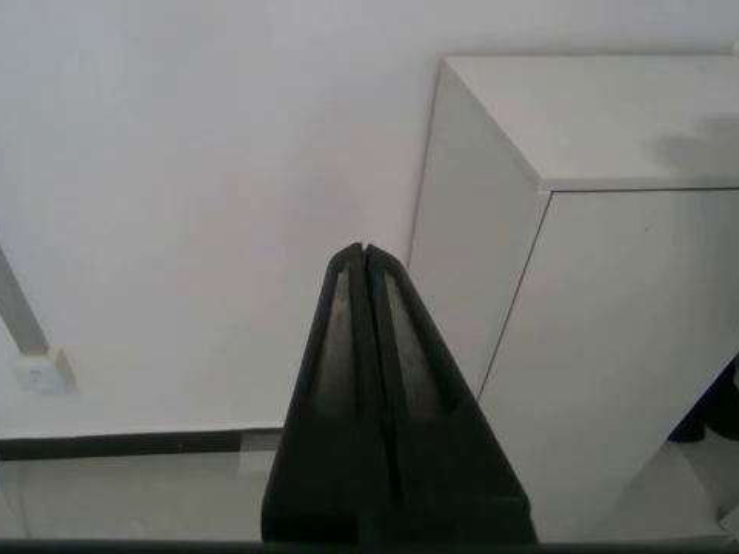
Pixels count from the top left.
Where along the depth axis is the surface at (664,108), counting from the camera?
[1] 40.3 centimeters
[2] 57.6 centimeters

1

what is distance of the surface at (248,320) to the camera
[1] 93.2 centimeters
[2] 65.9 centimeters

2

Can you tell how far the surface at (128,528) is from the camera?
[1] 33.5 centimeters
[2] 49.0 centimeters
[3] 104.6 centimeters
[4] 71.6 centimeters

4

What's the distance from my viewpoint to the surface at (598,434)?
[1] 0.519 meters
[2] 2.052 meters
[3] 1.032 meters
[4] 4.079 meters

1

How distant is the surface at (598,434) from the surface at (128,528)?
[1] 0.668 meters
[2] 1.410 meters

1

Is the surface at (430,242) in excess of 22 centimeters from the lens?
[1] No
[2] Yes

2

